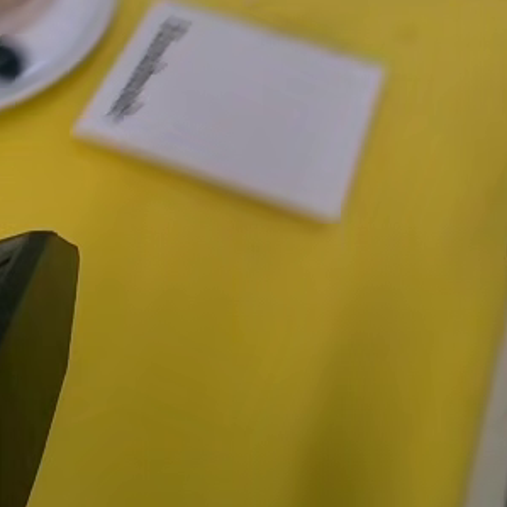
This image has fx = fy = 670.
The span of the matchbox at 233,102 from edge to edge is 9 centimetres.
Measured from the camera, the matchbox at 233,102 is 22 centimetres away.
